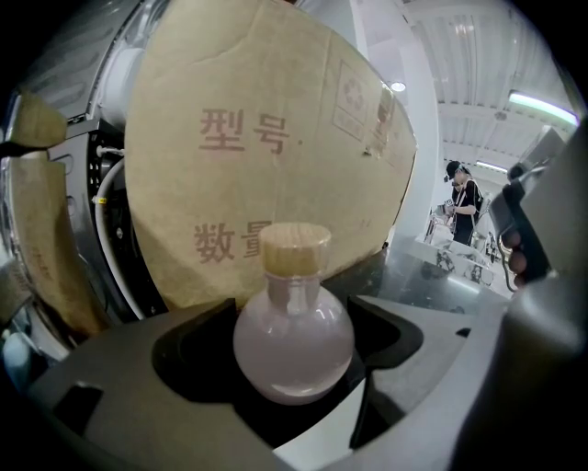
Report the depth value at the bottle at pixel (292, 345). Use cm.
6.5 centimetres
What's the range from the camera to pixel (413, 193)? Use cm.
89.4 centimetres
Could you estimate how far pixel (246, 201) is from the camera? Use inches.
3.5 inches
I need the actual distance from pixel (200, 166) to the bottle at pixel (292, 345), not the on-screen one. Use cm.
11.4 centimetres
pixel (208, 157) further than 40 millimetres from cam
Yes
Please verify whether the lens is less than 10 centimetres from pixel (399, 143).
No
